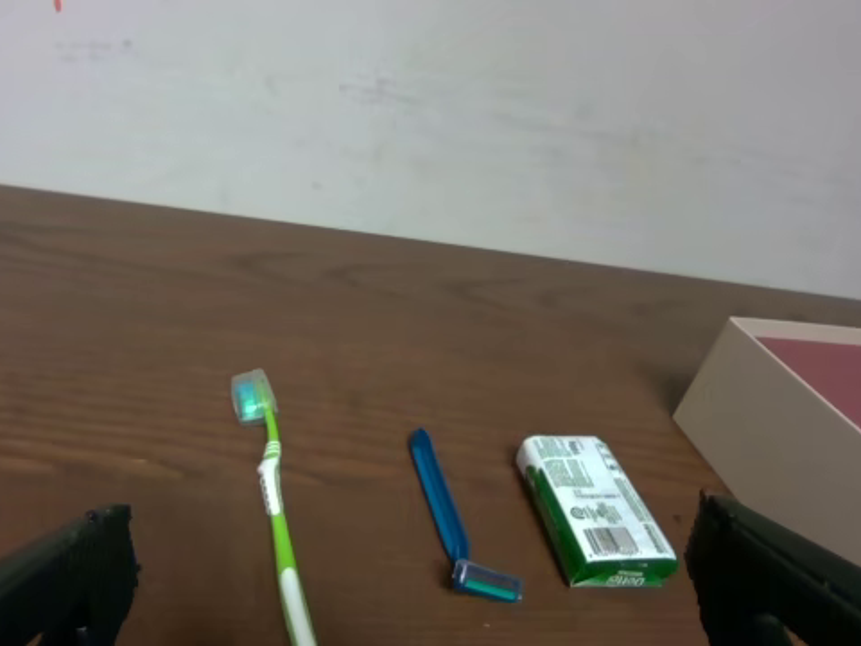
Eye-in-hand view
Suppose I mirror this picture across its horizontal axis. Would the small green-white packet at pixel (x=594, y=512) then appear on the right or left?
A. left
B. right
B
Which border of the image, left or right, is farther from the small green-white packet at pixel (x=594, y=512)?
A. left
B. right
A
